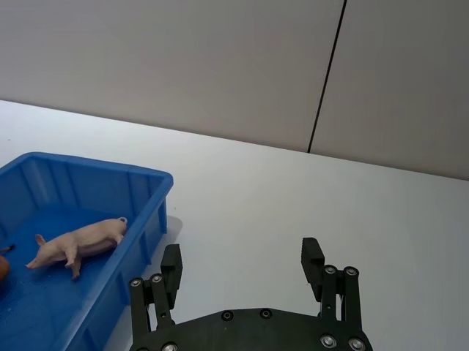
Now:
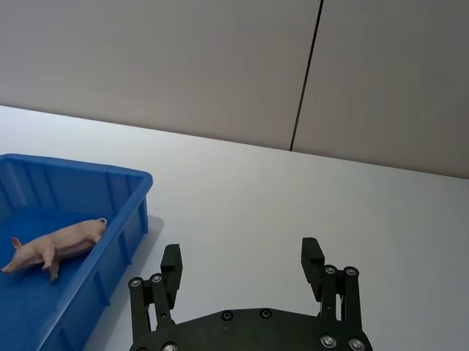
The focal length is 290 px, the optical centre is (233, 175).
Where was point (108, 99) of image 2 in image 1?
[128, 98]
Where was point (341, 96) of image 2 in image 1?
[363, 98]
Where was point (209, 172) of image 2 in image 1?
[227, 173]
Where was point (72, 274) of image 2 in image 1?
[93, 272]
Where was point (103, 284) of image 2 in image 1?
[125, 283]
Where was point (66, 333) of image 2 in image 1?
[90, 332]
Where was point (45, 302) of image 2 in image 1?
[67, 299]
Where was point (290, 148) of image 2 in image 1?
[308, 150]
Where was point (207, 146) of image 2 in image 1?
[225, 147]
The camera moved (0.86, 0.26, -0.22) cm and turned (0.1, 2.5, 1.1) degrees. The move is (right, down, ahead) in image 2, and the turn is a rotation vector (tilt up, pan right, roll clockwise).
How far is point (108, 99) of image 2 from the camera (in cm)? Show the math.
Match in image 1: (128, 98)
Lens distortion: small
With the camera's turn undone = (128, 98) rotated by (-0.1, -2.5, -1.1) degrees = (112, 99)
Shift in x = 112 - 108 = 4 px, too small to triangulate
Depth ≈ 54.3 cm
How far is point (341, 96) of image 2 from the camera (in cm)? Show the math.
Match in image 1: (363, 98)
Lens distortion: small
With the camera's turn undone = (363, 98) rotated by (-0.1, -2.5, -1.1) degrees = (347, 98)
Shift in x = 347 - 341 = 6 px, too small to triangulate
Depth ≈ 46.4 cm
